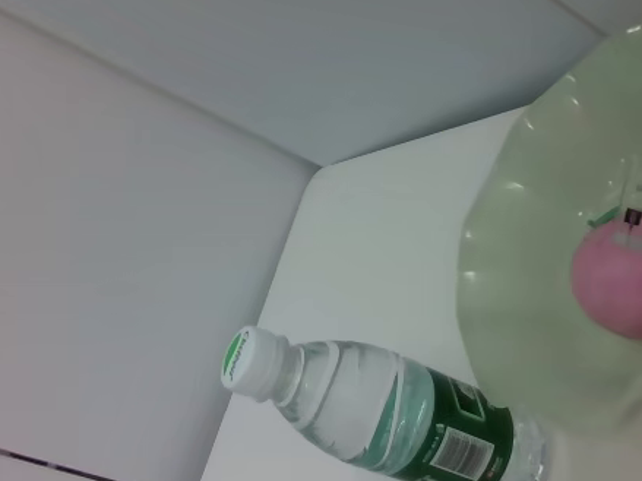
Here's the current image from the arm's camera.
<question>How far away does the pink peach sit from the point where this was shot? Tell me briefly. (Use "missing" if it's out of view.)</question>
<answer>Roughly 0.390 metres from the viewpoint.</answer>
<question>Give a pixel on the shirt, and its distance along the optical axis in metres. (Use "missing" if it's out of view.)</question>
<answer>missing</answer>
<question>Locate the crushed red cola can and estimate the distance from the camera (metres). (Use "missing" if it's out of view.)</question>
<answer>missing</answer>
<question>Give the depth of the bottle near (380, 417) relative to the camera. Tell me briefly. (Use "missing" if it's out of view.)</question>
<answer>The bottle near (380, 417) sits about 0.421 metres away.</answer>
